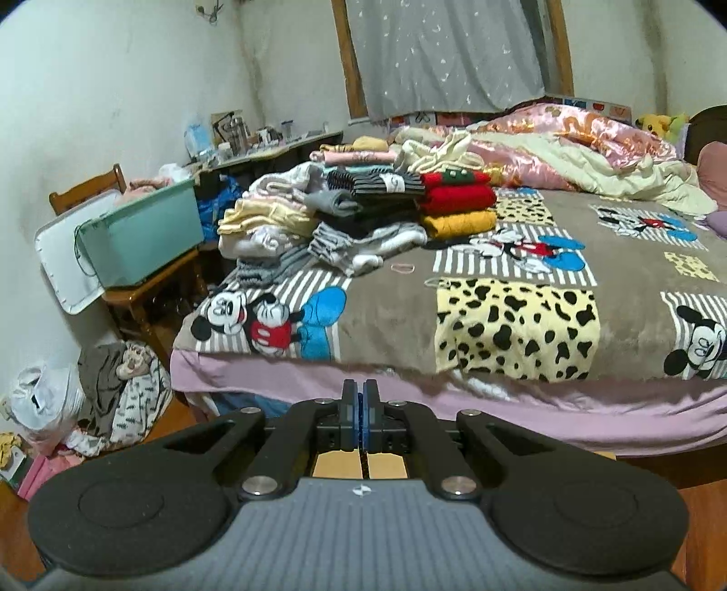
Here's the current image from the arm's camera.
Judging by eye, the spot at x=129, y=139 is 129 cm from the camera.
The spot at x=201, y=362 lies at a distance from the spot at x=337, y=338 of about 35 cm.
In camera coordinates, the spot at x=486, y=396 has a depth of 58 cm.
